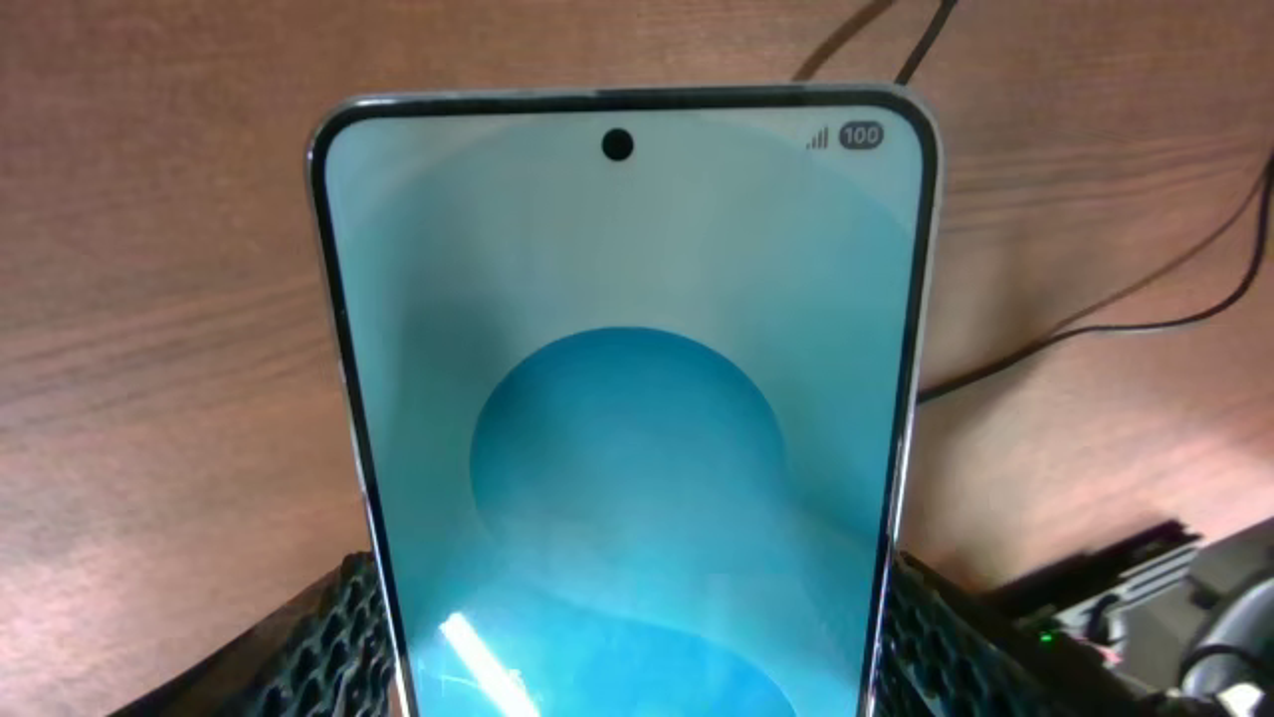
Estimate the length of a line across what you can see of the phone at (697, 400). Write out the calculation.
True size ≈ 7.1 cm
Opposite edges: (349, 404), (913, 399)
Apparent size = √((913 - 349)² + (404 - 399)²) = 564 px
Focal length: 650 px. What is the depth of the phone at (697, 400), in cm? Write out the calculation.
Distance from the camera = focal length × true size / apparent size = 650 × 7.1 / 564 = 8.2 cm
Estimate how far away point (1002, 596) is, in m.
0.494
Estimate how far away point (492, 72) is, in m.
0.206
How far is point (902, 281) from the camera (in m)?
0.077
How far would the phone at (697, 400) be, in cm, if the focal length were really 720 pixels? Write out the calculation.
Distance from the camera = focal length × true size / apparent size = 720 × 7.1 / 564 = 9.1 cm
